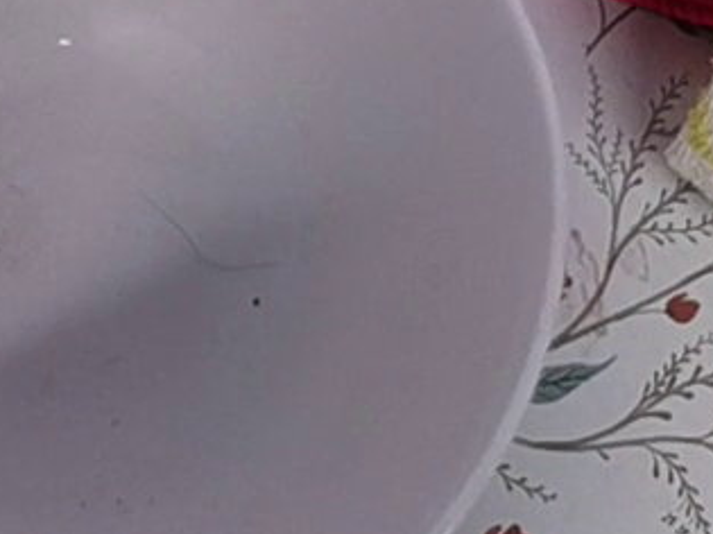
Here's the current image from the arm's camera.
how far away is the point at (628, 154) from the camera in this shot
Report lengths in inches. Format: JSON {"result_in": 6.1}
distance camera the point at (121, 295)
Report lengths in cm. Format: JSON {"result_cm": 11.9}
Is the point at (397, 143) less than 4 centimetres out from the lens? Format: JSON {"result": false}
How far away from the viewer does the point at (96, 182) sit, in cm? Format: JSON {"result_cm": 12.0}
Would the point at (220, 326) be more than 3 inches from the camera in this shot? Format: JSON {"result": true}
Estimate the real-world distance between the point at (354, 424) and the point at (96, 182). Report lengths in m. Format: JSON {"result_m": 0.064}
